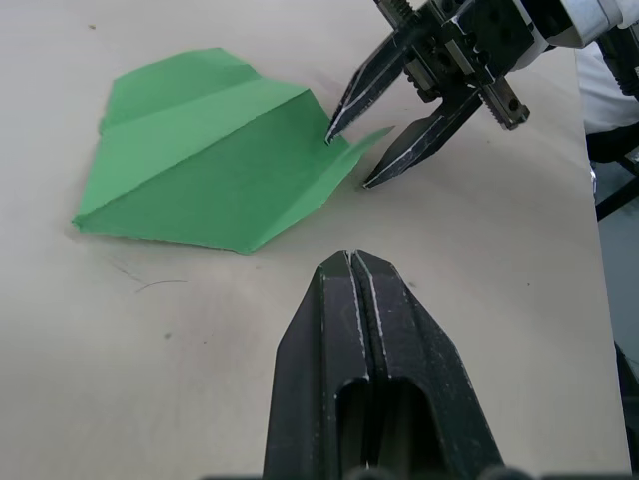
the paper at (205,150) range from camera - 19 cm
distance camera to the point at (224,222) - 17 cm
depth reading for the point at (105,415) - 12 cm
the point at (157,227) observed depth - 16 cm
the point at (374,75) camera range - 20 cm
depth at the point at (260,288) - 16 cm
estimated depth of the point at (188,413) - 13 cm
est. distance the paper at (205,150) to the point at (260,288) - 8 cm
